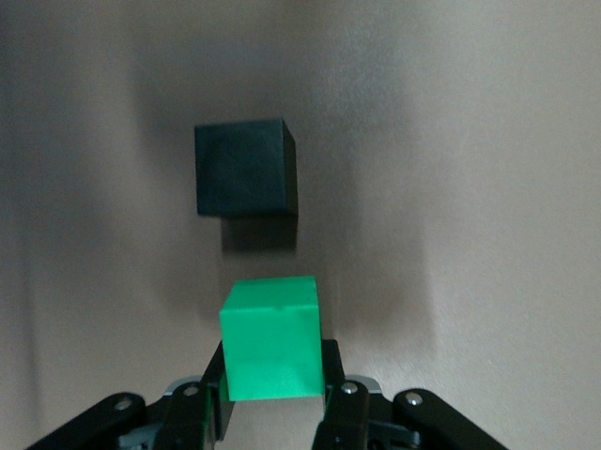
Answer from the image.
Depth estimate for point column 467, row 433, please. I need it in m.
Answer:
approx. 0.092 m
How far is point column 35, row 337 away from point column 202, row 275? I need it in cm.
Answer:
approx. 9.2 cm
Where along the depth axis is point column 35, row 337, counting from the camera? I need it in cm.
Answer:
approx. 17.9 cm
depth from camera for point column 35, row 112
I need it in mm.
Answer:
approx. 181 mm
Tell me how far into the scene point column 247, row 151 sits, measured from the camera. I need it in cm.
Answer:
approx. 11.6 cm
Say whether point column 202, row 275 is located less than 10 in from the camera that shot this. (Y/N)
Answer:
Y
